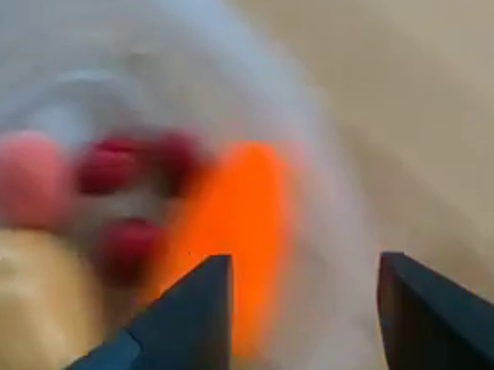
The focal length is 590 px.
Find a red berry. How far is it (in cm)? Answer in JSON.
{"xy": [17, 166], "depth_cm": 18.8}
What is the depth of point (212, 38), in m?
0.222
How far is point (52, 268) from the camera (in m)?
0.181
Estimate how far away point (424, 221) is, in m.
0.231
